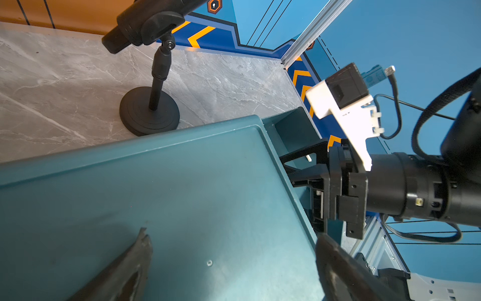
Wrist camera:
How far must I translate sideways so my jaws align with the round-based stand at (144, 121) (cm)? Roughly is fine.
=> 18 to the left
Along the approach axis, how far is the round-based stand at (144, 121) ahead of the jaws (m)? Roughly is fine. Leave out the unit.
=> 0.26
